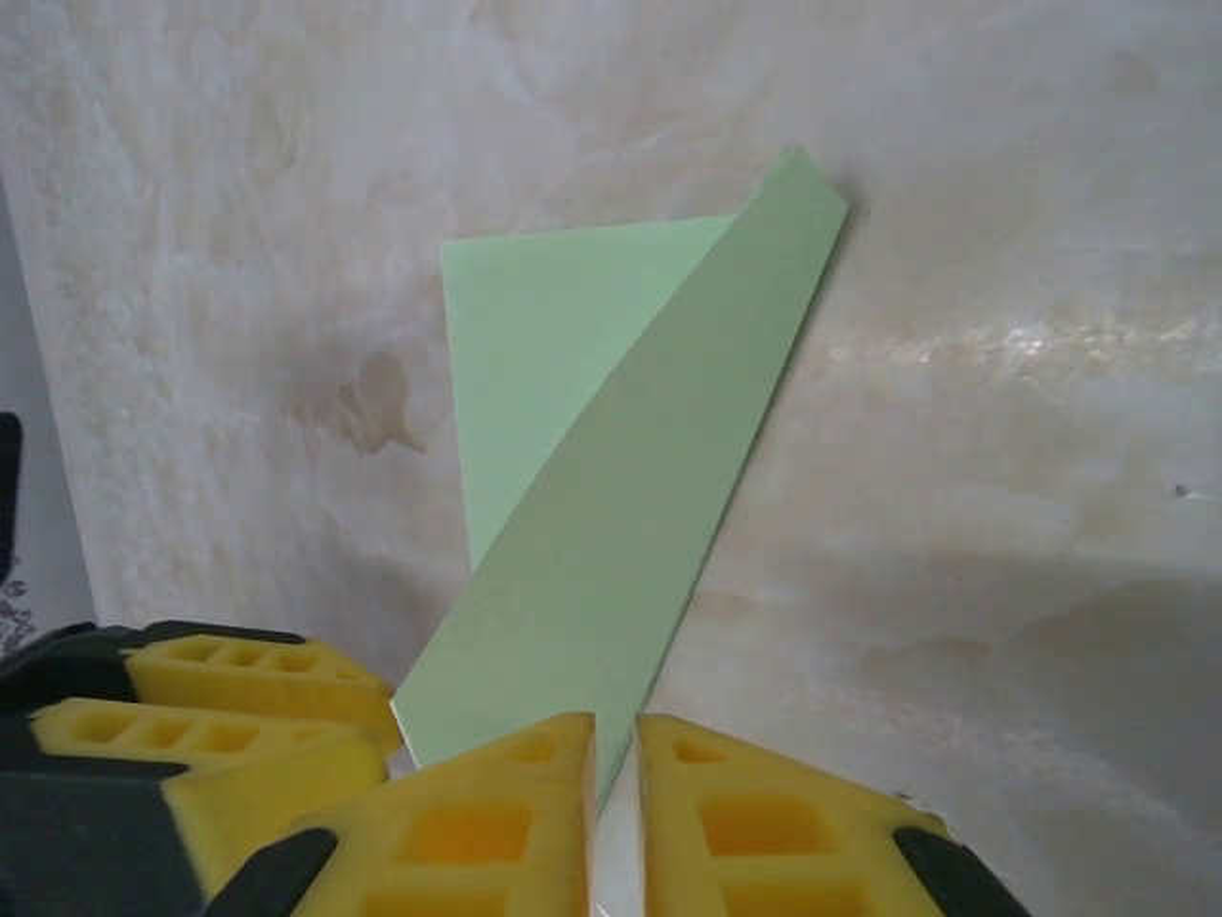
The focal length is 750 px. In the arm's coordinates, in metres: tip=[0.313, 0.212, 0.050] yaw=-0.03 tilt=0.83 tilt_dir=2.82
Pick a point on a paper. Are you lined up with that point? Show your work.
Paper: at (642, 430)
Going straight down, the gripper lands at: (794, 647)
Offset right in the image ≈ -0.030 m
Offset up in the image ≈ 0.032 m
Image right, in the arm's axes = (cos(yaw), sin(yaw)) = (cos(-0.03), sin(-0.03)) = (1.000, -0.030)
Image up, in the arm's axes = (-sin(yaw), cos(yaw)) = (0.030, 1.000)
Move = offset right · image right + offset up · image up = -0.030 · (1.000, -0.030) + 0.032 · (0.030, 1.000) = (-0.029, 0.033) m
Target = tip + move = (0.313, 0.212) + (-0.029, 0.033) = (0.284, 0.245) m
Distance to move = √((-0.029)² + 0.033²) = 0.044 m
Lined up (within 0.02 m)? 0.044 ≥ 0.02, so no
